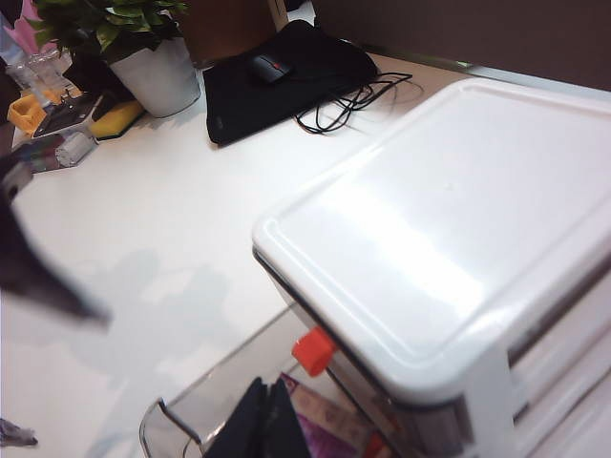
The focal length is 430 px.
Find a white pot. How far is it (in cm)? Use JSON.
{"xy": [159, 78], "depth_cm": 81.7}
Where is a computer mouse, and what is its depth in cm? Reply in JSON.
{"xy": [268, 67], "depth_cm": 76.0}
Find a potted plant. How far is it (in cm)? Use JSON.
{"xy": [135, 33], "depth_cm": 73.5}
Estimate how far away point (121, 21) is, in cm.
70.1
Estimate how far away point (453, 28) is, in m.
0.562
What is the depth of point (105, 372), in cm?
40.9
